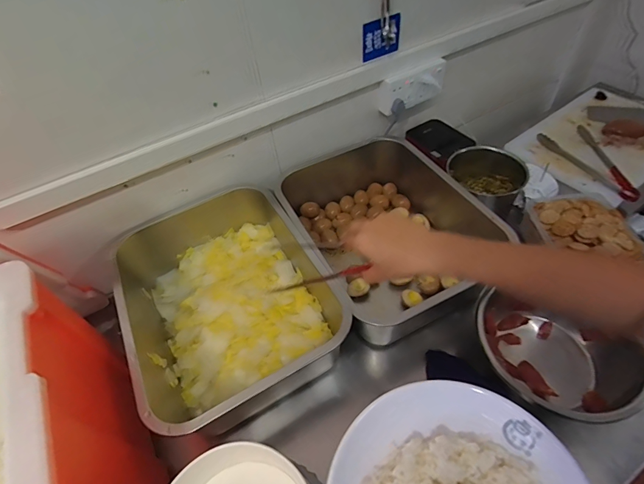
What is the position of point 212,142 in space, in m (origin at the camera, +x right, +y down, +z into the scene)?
(-0.217, -0.197, 0.725)

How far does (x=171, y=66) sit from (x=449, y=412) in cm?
64.6

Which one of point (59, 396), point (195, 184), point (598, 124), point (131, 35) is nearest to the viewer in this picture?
point (59, 396)

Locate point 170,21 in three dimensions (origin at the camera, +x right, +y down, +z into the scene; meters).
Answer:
(-0.236, -0.344, 0.570)

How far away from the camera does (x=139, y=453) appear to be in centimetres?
52.3

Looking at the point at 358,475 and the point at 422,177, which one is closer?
the point at 358,475

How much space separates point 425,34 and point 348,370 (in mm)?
1285

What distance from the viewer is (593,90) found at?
118.2cm

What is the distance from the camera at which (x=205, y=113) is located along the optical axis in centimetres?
68.0

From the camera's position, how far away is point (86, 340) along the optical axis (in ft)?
1.79

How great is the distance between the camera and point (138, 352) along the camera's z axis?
0.59 meters

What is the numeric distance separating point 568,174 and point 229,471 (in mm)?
1034

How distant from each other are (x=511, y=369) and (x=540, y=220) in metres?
0.31

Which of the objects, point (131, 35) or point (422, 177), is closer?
point (131, 35)

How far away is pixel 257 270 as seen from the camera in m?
0.78

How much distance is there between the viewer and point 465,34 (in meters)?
1.27

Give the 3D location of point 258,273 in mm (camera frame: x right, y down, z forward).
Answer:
(-134, 66, 770)

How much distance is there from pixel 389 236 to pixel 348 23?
1.755 feet

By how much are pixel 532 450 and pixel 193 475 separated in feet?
1.15

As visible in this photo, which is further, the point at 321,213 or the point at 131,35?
the point at 321,213

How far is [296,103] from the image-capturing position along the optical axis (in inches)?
31.31

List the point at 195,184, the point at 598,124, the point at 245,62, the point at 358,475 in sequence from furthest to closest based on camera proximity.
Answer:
the point at 598,124 > the point at 195,184 > the point at 245,62 > the point at 358,475

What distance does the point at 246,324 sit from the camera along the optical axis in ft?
2.32
